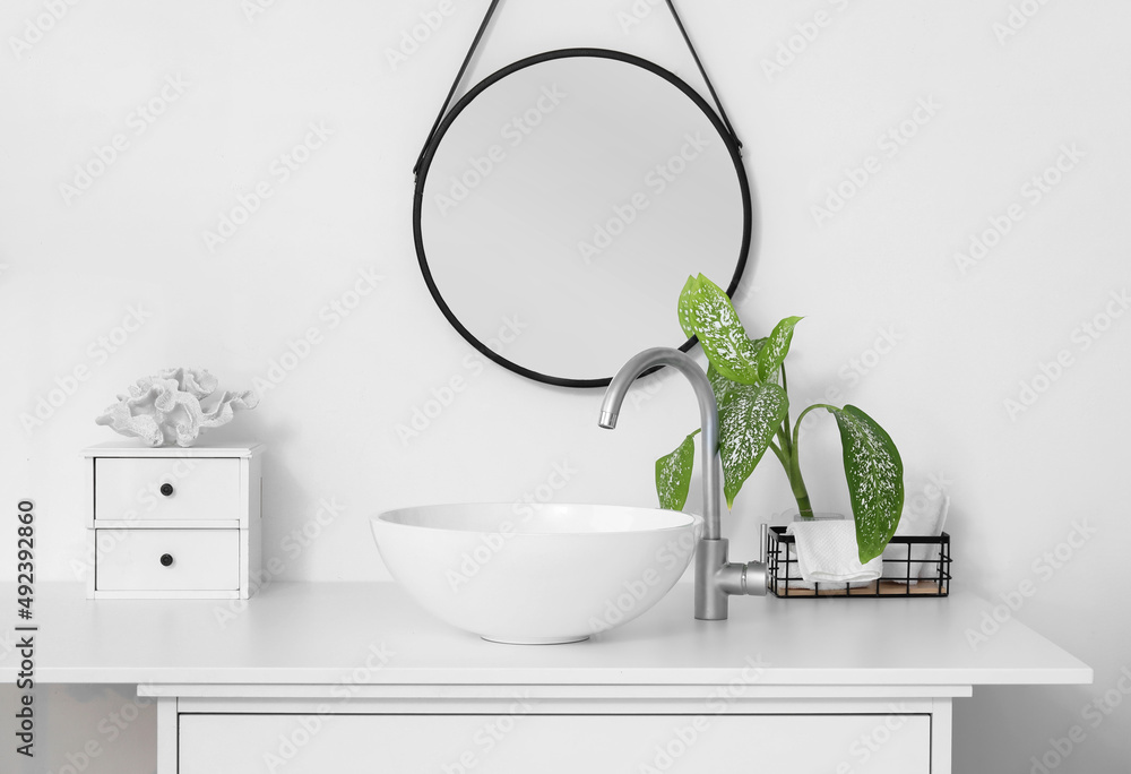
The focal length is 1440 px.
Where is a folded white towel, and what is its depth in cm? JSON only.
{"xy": [831, 553], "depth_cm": 182.8}
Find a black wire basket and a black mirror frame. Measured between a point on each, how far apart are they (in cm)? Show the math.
Black wire basket: pixel (890, 583), depth ≈ 189.7 cm
Black mirror frame: pixel (521, 66), depth ≈ 195.4 cm
Difference across the image ≈ 84.7 cm
Depth difference = 195.4 - 189.7 = 5.7 cm
Distance = sqrt(difference across the image^2 + depth difference^2) = sqrt(84.7^2 + 5.7^2) = 84.9 cm
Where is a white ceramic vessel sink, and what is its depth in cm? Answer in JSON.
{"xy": [535, 566], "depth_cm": 156.8}
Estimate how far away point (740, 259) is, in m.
1.966
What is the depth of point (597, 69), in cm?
196.6
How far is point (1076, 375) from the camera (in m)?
2.000
